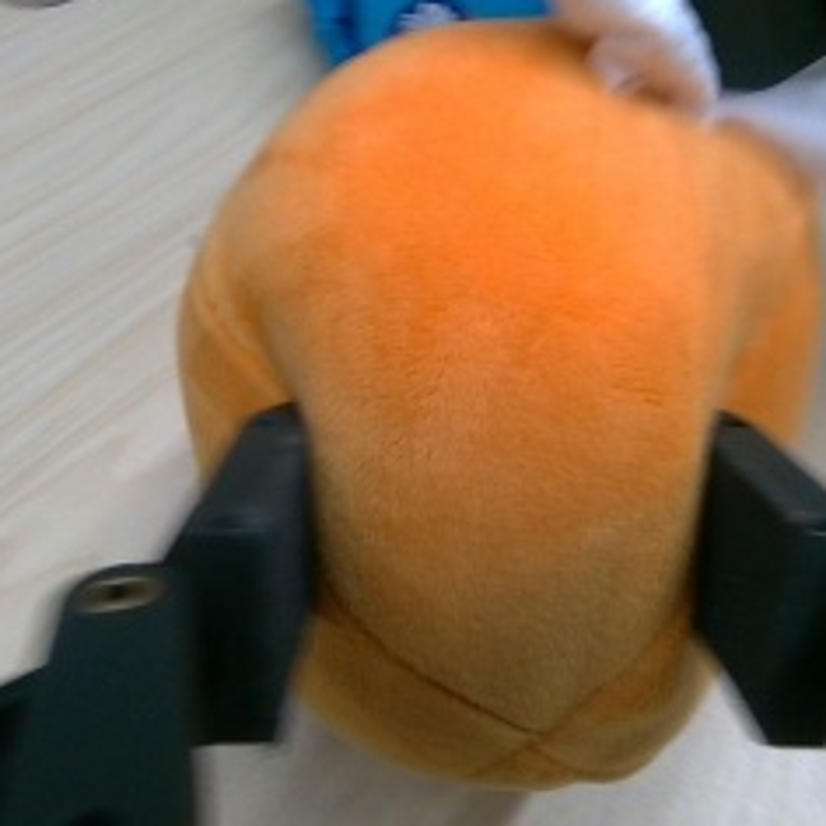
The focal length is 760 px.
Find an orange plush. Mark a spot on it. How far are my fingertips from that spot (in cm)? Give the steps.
Where the fingertips would meet: at (488, 456), depth ≈ 11.4 cm
Orange plush: at (505, 337), depth ≈ 8.0 cm
Forward = object depth − fingertip depth = 8.0 − 11.4 = -3.4 cm
Right of the fingertips ≈ -0.1 cm
Down from the fingertips ≈ -1.5 cm
Distance = √(forward² + right² + down²) = √((-3.4)² + (-0.1)² + (-1.5)²) = 3.7 cm
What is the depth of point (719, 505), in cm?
8.2
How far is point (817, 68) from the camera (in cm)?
11.1
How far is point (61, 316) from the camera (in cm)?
24.1
